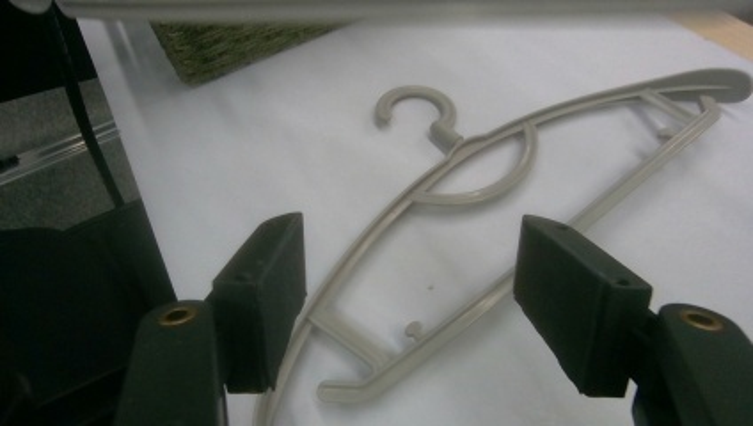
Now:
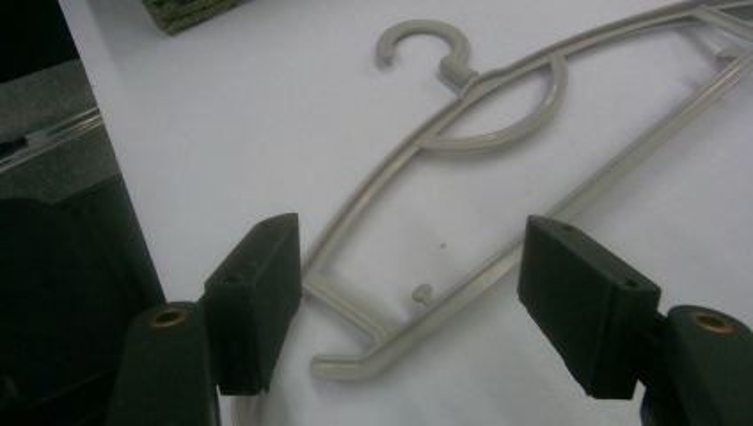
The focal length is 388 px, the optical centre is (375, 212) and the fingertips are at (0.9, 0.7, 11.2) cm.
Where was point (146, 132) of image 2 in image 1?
[168, 175]
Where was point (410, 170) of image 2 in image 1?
[404, 221]
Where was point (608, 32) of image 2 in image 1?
[572, 106]
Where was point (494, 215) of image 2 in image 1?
[476, 262]
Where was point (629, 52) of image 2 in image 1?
[589, 124]
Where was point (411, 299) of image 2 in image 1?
[403, 334]
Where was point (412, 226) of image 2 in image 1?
[405, 270]
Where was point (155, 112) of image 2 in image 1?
[176, 158]
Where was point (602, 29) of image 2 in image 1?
[568, 103]
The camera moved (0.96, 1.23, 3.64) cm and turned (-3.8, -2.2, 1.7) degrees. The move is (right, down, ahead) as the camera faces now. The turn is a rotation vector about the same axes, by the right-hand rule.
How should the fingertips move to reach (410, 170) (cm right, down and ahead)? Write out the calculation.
Match in image 1: (404, 221)
Lens distortion: small
Without the rotation = (404, 221) rotated by (3.8, 2.2, -1.7) degrees = (419, 194)
Parallax in y = 194 − 170 = 24 px
Pixels from centre = 194 − 212 = -18 px
Depth = (focal length × move down − pixels from centre × move ahead) ÷ parallax = (388 × 1.23 − (-18) × 3.64) ÷ 24 = (477.24 − (-65.52)) ÷ 24 = 542.76 ÷ 24 = 22.6 cm
Right of the camera = (x − centre x) × depth ÷ focal length = (410 − 375) × 22.6 ÷ 388 = 2.0 cm
Down from the camera = (y − centre y) × depth ÷ focal length = (170 − 212) × 22.6 ÷ 388 = -2.4 cm
Offset = (right, down, depth) − fingertips = (2.0, -2.4, 22.6) − (0.9, 0.7, 11.2) = (1.1, -3.1, 11.4) cm
Between the fingers? no
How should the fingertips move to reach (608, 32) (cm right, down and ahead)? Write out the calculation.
Match in image 1: (572, 106)
Lens distortion: small
Without the rotation = (572, 106) rotated by (3.8, 2.2, -1.7) degrees = (592, 69)
Parallax in y = 69 − 32 = 37 px
Pixels from centre = 69 − 212 = -143 px
Depth = (focal length × move down − pixels from centre × move ahead) ÷ parallax = (388 × 1.23 − (-143) × 3.64) ÷ 37 = (477.24 − (-520.52)) ÷ 37 = 997.76 ÷ 37 = 27.0 cm
Right of the camera ≈ 16.4 cm
Down from the camera ≈ -12.7 cm
Offset = (right, down, depth) − fingertips = (16.4, -12.7, 27.0) − (0.9, 0.7, 11.2) = (15.5, -13.4, 15.8) cm
Between the fingers? no
